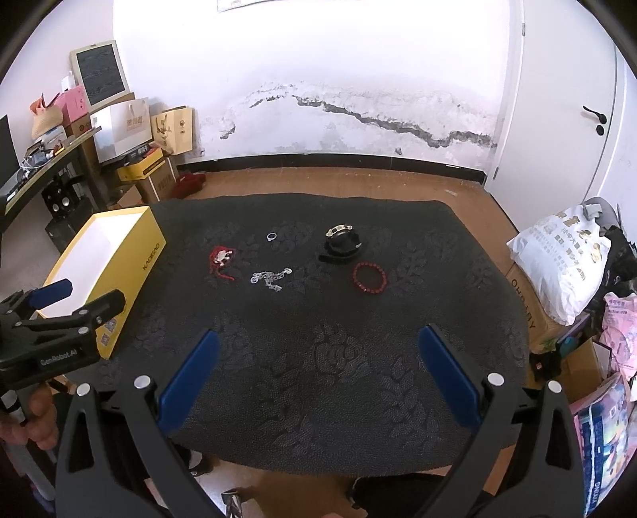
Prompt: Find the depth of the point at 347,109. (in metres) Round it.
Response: 1.4 meters

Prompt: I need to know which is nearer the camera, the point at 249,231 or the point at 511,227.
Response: the point at 249,231

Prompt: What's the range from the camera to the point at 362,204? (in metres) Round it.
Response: 0.6 meters

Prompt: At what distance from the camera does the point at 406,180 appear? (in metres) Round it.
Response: 1.6 meters

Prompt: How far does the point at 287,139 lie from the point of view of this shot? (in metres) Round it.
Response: 1.5 meters

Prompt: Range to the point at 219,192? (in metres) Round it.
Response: 1.5 meters

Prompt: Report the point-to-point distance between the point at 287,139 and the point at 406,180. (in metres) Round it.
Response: 0.9 meters

